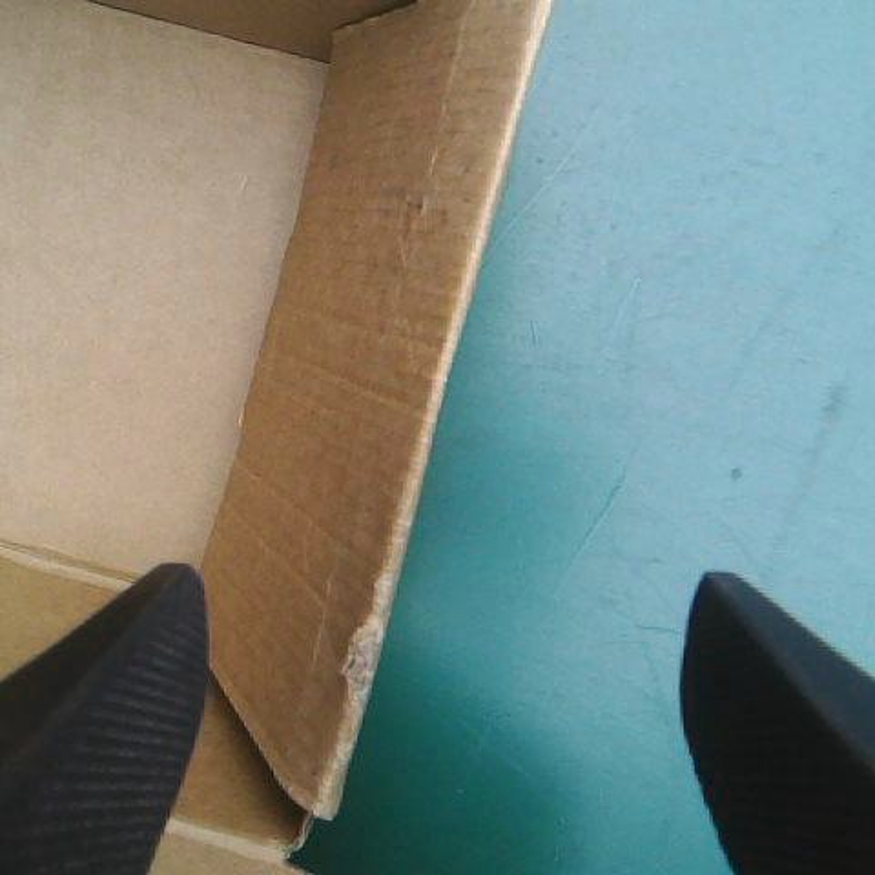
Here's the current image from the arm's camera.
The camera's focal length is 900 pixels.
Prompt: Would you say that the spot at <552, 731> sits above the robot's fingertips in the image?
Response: No.

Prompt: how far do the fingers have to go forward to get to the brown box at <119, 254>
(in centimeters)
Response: 18 centimeters from the fingertips.

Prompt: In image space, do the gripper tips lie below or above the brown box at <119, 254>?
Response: The gripper tips appear below the brown box at <119, 254> in the photo.

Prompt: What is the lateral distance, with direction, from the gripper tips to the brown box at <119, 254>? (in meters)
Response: Just about 0.10 meters left.

